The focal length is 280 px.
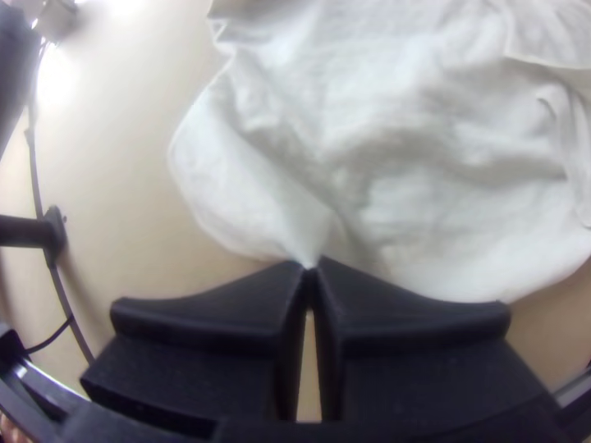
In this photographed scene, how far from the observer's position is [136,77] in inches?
7.31

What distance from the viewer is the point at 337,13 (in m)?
0.145

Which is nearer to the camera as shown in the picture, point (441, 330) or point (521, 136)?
point (441, 330)

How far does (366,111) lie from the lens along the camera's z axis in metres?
0.122

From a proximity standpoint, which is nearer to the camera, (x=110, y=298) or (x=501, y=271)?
(x=501, y=271)

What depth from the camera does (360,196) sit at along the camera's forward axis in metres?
0.128

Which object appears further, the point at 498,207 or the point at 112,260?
the point at 112,260

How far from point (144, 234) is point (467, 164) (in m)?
0.196

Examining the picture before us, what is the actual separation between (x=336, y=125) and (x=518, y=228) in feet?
0.359

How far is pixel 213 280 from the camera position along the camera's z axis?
0.159 metres

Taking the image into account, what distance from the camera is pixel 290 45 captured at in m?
0.142

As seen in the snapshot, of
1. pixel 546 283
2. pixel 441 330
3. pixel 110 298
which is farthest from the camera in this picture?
pixel 110 298

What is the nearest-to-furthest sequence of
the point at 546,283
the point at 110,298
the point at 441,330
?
the point at 441,330, the point at 546,283, the point at 110,298

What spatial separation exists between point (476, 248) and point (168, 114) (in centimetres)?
20.7

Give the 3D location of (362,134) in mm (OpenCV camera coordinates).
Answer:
(30, -39, 120)

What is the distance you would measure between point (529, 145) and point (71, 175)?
1.138ft

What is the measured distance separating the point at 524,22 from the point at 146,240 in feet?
0.959

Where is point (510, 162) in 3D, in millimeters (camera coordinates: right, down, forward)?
(110, -27, 111)

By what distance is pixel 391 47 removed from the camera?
0.133 m

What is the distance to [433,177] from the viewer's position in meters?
0.121

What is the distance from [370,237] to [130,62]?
242 mm

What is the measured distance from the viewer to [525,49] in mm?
105

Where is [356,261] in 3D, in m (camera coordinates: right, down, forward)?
(0.029, 0.019, 0.131)
